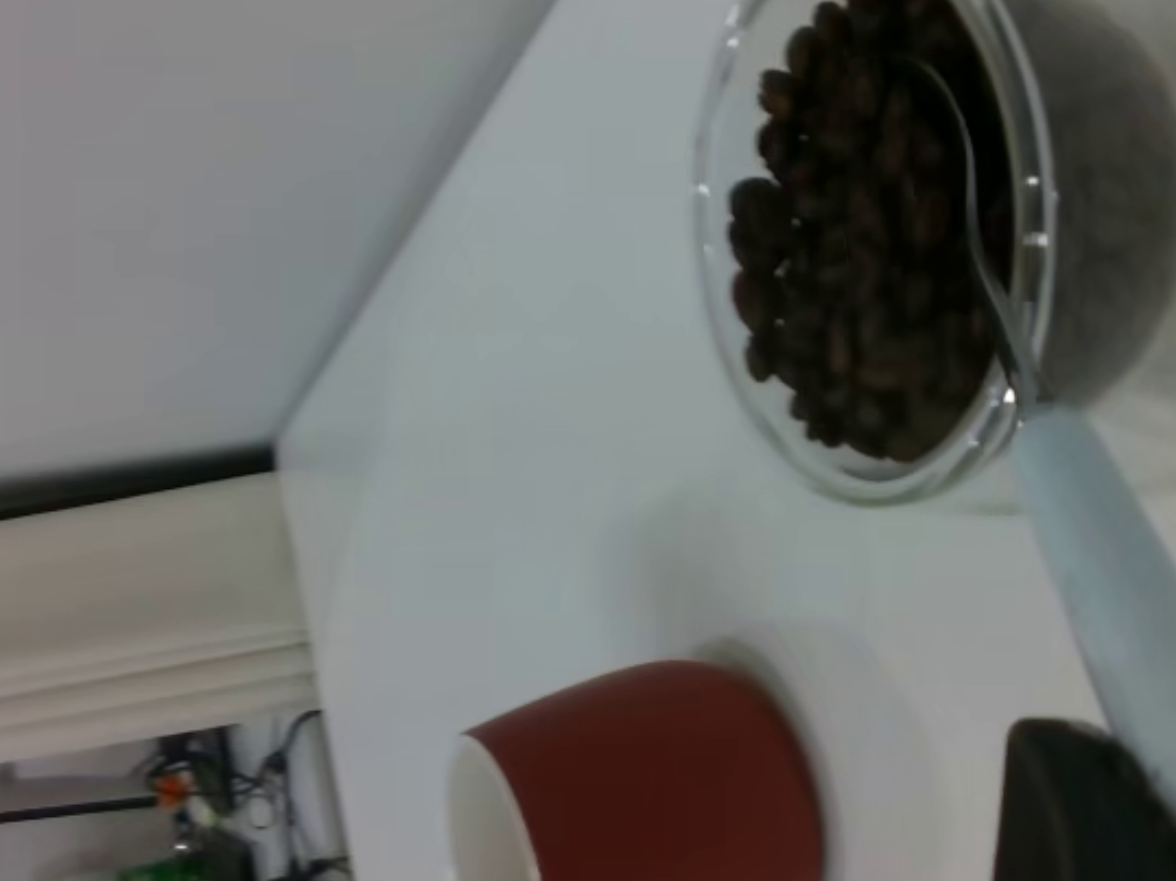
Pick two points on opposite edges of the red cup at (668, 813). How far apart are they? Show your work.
True span ~ 10.9 cm
Edges: (451, 813), (818, 813)
Span in pixels = 818 - 451 = 367 px
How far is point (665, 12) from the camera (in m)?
0.396
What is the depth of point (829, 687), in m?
0.364
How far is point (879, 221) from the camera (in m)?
0.202
